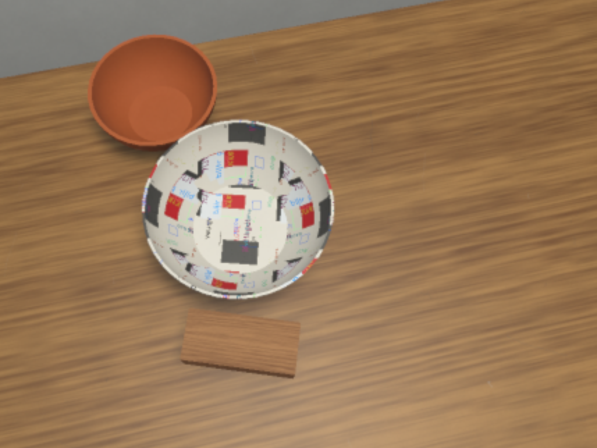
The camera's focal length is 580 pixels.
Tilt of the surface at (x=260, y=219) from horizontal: 0 degrees
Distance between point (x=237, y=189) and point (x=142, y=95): 0.12 m
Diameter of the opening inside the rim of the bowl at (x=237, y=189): 0.13 m
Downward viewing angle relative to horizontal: 70 degrees
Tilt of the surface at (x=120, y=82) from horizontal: 57 degrees
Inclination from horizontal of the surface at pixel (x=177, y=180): 59 degrees
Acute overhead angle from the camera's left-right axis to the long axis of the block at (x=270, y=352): 6 degrees
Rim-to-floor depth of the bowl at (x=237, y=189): 0.05 m
